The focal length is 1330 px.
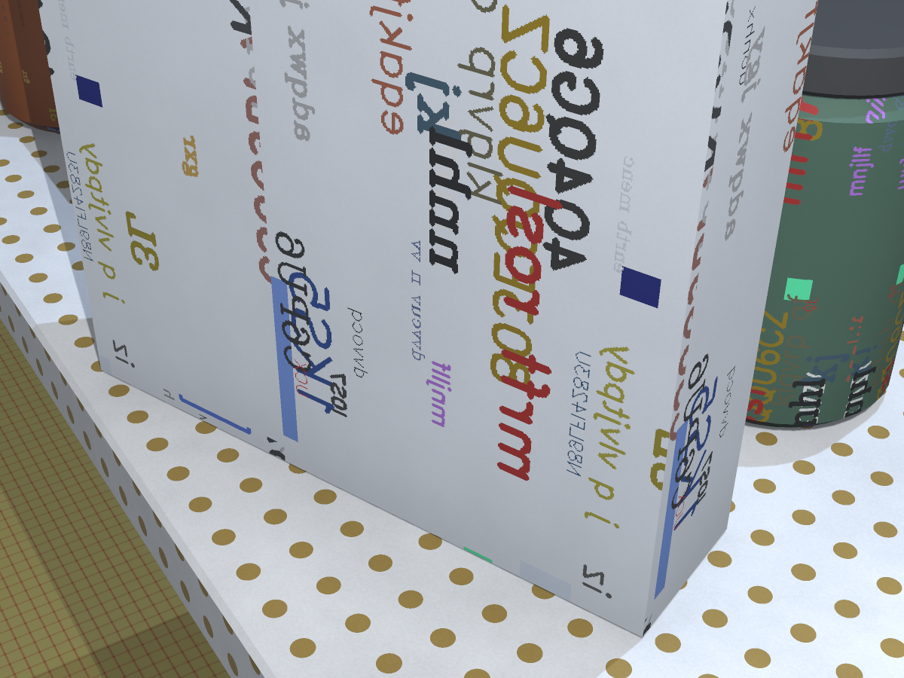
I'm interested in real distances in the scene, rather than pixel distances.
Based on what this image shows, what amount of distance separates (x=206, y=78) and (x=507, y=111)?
99mm

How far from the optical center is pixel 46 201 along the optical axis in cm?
56.9

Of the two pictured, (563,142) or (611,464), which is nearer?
(563,142)

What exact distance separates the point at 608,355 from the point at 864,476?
14.3 cm

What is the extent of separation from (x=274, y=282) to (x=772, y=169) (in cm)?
14.7

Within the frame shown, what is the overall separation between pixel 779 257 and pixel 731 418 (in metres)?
0.063

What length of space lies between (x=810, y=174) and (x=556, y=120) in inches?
4.60

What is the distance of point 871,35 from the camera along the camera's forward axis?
377 millimetres

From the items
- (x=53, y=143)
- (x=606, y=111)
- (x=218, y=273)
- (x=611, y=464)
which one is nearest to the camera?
(x=606, y=111)

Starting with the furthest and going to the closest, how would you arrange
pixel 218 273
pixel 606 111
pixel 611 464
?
pixel 218 273, pixel 611 464, pixel 606 111

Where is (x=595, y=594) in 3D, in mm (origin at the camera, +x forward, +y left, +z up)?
(370, -40, -71)

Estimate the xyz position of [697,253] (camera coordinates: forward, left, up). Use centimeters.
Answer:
(29.9, -5.5, 1.9)

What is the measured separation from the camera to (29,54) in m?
0.596

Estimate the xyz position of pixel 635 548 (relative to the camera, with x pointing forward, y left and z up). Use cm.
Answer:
(35.2, -4.9, -5.6)

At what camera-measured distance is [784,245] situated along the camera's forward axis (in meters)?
0.401

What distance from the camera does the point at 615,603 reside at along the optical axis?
367 millimetres

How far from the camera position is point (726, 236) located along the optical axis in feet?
1.024

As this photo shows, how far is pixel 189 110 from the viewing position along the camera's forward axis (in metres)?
0.374

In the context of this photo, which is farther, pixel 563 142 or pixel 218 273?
pixel 218 273

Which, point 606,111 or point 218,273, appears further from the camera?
point 218,273

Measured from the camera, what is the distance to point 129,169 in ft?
1.324

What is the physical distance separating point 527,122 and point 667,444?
0.284 feet

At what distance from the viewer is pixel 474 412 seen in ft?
1.195
